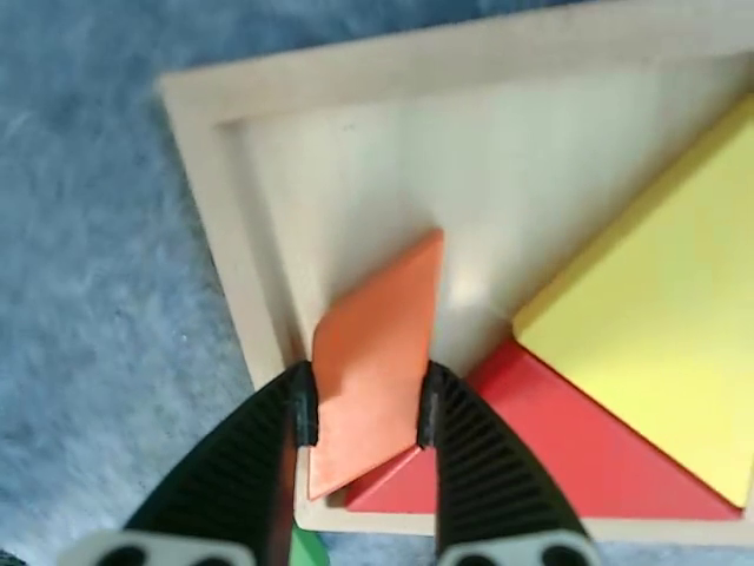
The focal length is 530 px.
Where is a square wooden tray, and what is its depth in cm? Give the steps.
Position in the image: (509, 132)
Endpoints: (454, 26), (505, 333)
Apparent size = sqrt((505 - 454)^2 + (333 - 26)^2) = 311 px
Real size: about 6.2 cm
Depth = focal length * real size / apparent size = 530 * 6.2 / 311 = 10.6 cm
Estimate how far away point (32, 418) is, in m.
0.155
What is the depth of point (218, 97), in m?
0.097
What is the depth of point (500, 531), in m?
0.079
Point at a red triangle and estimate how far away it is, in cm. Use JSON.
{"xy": [610, 474], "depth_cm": 12.1}
